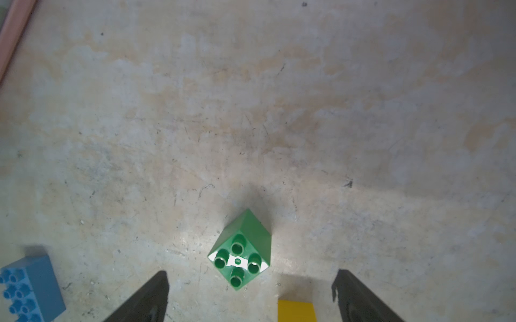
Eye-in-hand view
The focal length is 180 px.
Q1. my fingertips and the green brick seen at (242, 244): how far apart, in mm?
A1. About 23 mm.

